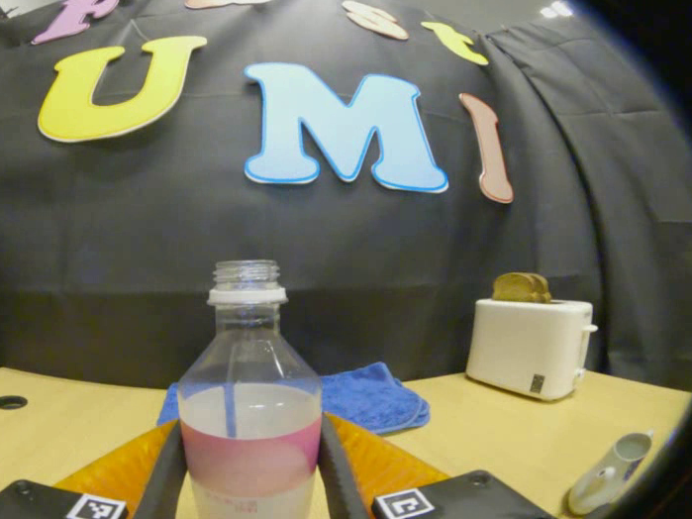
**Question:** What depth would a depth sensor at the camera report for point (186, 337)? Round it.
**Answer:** 43 cm

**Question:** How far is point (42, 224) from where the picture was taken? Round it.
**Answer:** 34 cm

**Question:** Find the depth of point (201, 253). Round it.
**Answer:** 44 cm

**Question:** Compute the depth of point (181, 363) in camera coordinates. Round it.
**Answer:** 43 cm

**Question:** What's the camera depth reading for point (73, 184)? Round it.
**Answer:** 37 cm

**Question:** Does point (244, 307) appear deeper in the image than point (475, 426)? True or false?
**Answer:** False

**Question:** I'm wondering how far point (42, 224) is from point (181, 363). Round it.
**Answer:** 37 cm

